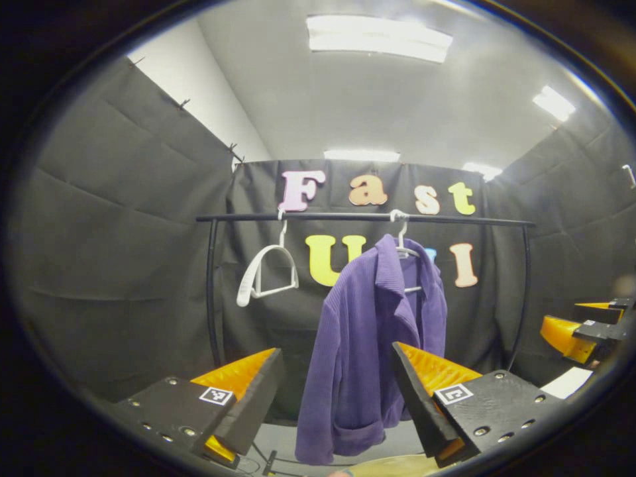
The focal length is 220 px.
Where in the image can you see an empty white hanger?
(267,272)

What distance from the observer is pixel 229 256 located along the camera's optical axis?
1.139 meters

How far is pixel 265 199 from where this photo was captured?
1.264m

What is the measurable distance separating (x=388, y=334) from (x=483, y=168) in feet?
11.305

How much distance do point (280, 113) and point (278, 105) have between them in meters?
0.153

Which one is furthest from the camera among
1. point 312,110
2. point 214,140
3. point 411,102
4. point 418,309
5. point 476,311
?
point 312,110

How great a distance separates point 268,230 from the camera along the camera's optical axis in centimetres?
118.9

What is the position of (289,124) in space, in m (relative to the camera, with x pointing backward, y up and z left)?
(-2.400, 1.704, 0.391)

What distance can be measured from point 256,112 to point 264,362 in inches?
114.05

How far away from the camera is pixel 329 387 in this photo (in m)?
0.253

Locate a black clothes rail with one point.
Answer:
[363,217]

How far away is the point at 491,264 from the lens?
101.6 centimetres

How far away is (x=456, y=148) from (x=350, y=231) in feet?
7.919

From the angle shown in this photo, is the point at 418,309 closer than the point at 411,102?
Yes

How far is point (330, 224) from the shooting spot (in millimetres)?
1203

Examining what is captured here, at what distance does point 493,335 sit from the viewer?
0.759m

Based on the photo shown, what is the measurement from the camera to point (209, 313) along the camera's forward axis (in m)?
0.450

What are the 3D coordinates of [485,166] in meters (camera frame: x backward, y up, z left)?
(-2.280, 1.260, -2.499)

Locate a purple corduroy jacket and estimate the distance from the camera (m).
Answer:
[370,344], 0.308 m

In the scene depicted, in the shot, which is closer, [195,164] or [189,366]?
[189,366]
